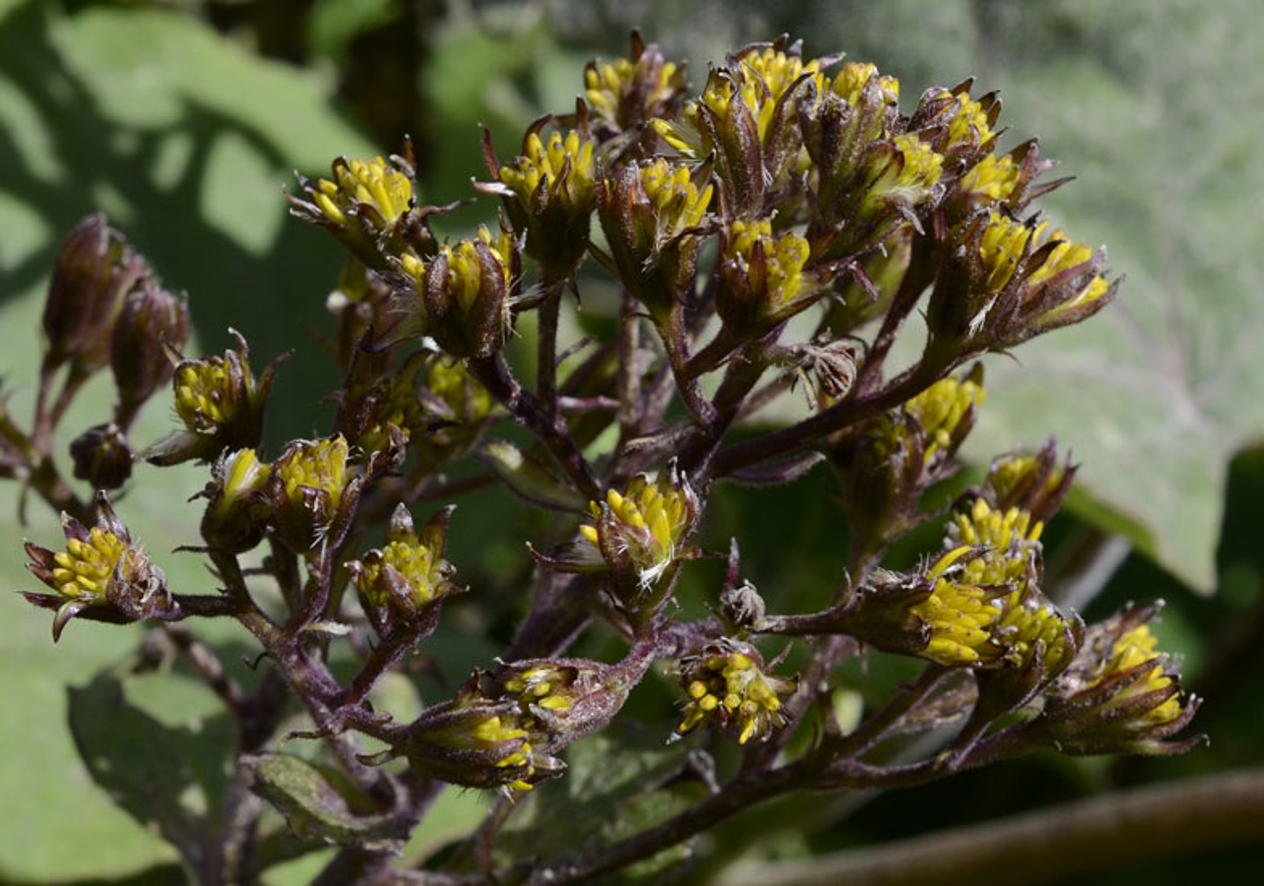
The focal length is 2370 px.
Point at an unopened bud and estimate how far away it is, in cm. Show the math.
Location: (87, 293)
Opposite edges: (70, 361), (103, 216)
Size in the image = sqrt((103 - 70)^2 + (361 - 216)^2) = 149 px
Real size: about 1.2 cm
Distance from the camera = focal length * real size / size in the image = 2370 * 1.2 / 149 = 19.1 cm
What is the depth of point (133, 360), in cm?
17.6
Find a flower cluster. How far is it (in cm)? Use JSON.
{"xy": [732, 691], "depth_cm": 14.4}
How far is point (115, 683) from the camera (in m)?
0.189
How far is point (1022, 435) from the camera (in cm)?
23.2
